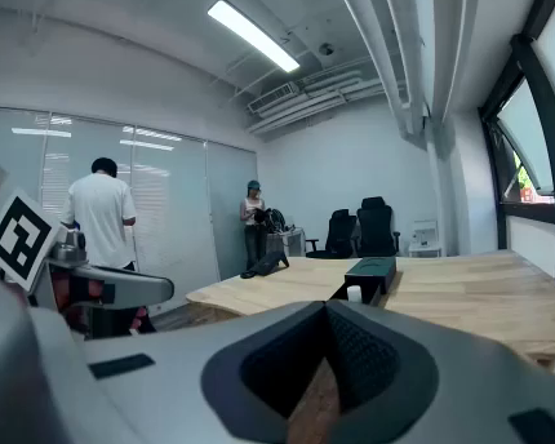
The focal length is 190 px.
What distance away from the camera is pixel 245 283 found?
998 millimetres

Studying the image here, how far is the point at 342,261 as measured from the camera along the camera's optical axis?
3.646ft

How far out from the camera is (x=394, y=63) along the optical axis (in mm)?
1917

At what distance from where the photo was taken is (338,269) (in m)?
0.97

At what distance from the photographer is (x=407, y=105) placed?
6.044 ft

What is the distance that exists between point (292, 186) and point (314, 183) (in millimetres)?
462

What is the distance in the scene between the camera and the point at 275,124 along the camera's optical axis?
331.9 cm

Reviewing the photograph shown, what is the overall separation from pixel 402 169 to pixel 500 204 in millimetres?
1579

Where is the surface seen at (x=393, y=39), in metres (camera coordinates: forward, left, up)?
(1.616, -1.359, 2.407)

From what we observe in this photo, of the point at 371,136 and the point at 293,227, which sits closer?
the point at 371,136

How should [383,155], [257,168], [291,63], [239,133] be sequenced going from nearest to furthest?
[291,63] < [383,155] < [239,133] < [257,168]

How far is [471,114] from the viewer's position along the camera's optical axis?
1.01 m

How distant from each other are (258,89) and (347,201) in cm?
270.4

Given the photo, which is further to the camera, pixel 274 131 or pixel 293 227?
pixel 274 131

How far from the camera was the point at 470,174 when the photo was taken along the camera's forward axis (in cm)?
110.7

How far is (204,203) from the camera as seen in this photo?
3090mm

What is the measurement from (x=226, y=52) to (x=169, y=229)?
2.67 m

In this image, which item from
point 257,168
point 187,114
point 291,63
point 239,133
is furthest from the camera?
point 257,168

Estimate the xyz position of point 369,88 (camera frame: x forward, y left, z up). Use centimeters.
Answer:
(222.5, -124.7, 194.9)

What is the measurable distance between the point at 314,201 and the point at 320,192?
19.9 cm

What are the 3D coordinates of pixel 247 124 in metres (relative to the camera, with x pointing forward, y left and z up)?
(3.661, 0.659, 1.897)

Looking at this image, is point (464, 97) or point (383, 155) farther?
point (383, 155)

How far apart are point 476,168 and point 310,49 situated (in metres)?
2.39
